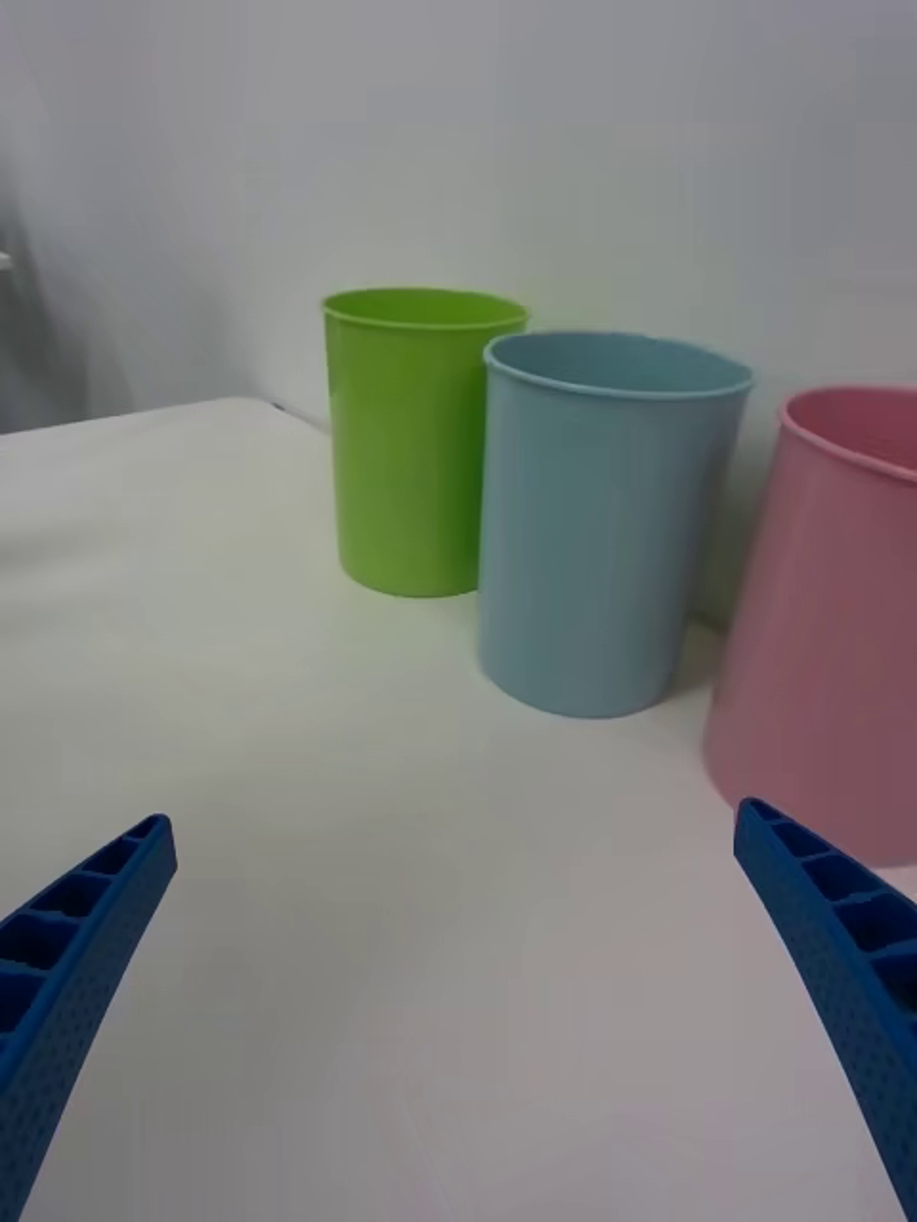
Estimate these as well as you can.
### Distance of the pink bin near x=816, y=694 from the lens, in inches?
15 in

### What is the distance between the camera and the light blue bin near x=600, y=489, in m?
0.42 m

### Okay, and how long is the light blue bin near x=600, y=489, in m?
0.26 m

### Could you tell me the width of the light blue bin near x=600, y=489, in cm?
14 cm

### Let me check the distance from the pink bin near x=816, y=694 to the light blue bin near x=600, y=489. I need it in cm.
16 cm

